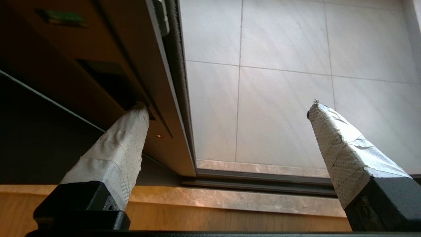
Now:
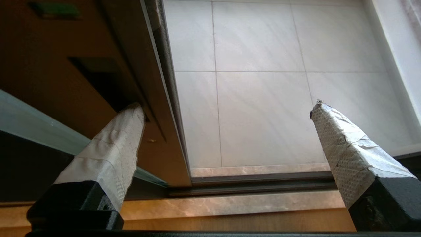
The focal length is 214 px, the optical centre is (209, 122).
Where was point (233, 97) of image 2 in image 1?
[254, 94]
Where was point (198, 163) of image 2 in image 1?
[212, 156]
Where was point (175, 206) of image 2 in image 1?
[186, 195]
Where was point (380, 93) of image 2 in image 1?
[408, 105]
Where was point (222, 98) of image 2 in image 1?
[243, 94]
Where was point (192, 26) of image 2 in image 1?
[220, 16]
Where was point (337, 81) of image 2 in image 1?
[364, 88]
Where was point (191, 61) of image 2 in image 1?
[216, 53]
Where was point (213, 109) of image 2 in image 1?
[233, 103]
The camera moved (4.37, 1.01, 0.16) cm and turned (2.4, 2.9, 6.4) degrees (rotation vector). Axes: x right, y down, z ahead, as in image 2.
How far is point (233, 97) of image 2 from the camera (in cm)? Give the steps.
Same point in image 1: (254, 94)
Lens distortion: small
Without the rotation = (254, 94) rotated by (-2.4, -2.9, -6.4) degrees = (240, 99)
Parallax in x = 240 - 233 = 7 px, too small to triangulate
Depth: about 131.8 cm
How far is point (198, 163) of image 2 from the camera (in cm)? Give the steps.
Same point in image 1: (212, 156)
Lens distortion: small
Without the rotation = (212, 156) rotated by (-2.4, -2.9, -6.4) degrees = (205, 165)
Parallax in x = 205 - 198 = 7 px, too small to triangulate
Depth: about 117.3 cm
